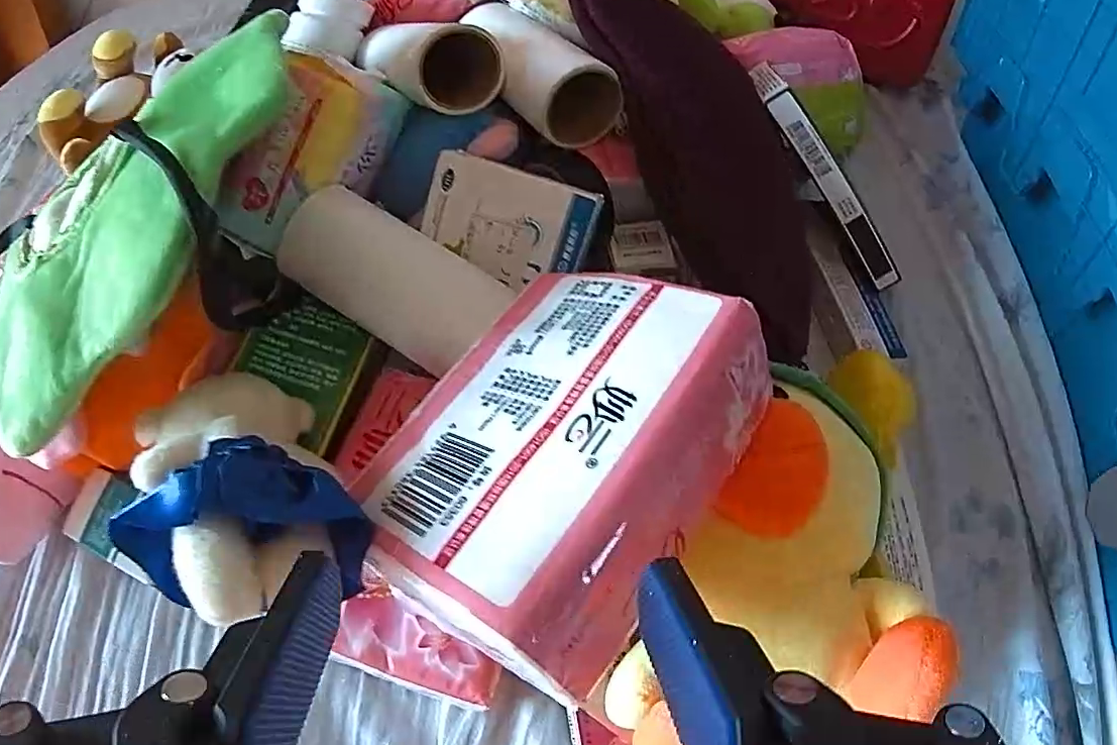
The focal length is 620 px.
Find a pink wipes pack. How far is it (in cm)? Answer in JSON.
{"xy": [583, 437], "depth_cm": 14.8}
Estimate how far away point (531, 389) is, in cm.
16.7
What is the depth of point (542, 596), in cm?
12.7
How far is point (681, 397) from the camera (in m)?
0.146
